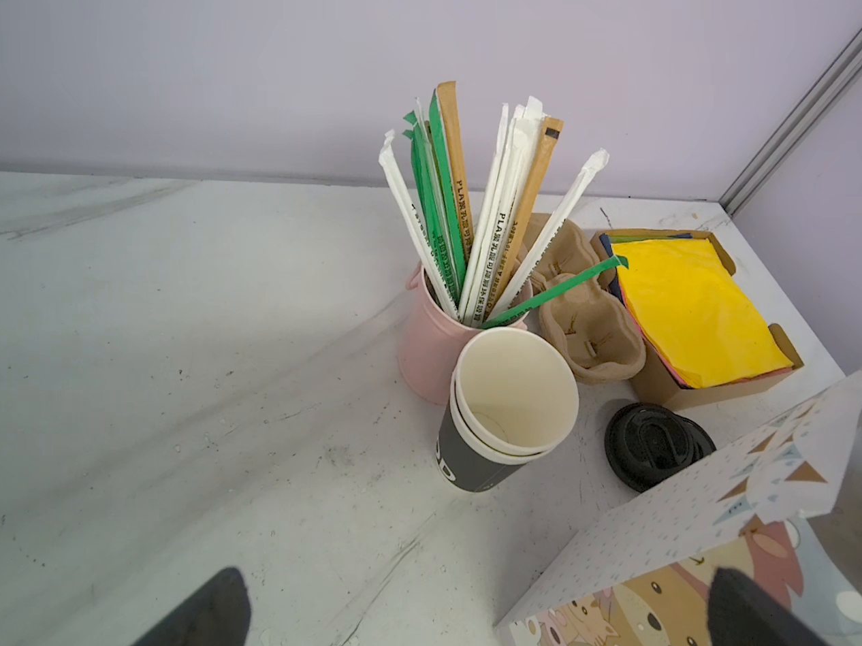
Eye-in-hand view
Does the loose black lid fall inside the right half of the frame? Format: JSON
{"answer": "yes"}
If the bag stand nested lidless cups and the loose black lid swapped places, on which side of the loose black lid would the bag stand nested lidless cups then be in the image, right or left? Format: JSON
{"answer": "right"}
